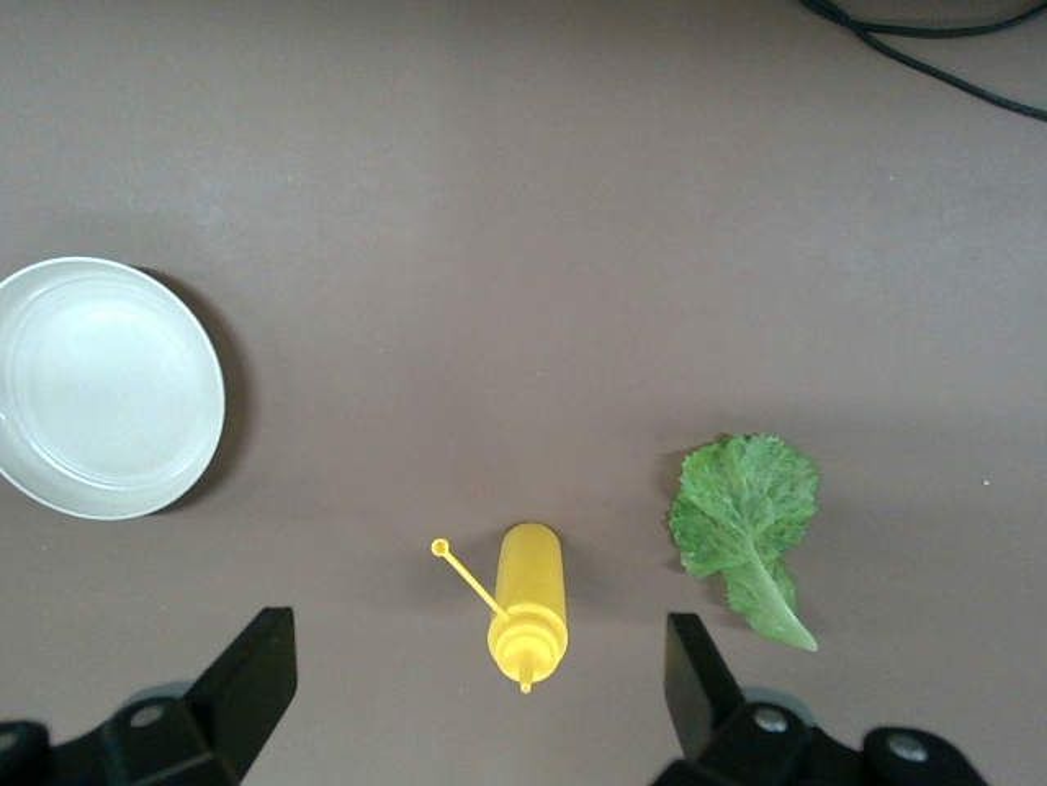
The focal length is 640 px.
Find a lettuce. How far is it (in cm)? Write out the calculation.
Position in the image: (743, 506)
Opposite edges: (742, 613), (745, 436)
Apparent span = sqrt((745 - 742)**2 + (613 - 436)**2) = 177 px
Actual span ~ 13.8 cm
Depth = focal length * actual span / apparent span = 640 * 13.8 / 177 = 49.9 cm
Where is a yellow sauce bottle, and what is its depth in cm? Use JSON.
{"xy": [529, 605], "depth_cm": 37.5}
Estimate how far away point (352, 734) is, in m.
0.538
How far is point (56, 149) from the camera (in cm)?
46.5
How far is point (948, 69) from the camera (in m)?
0.446
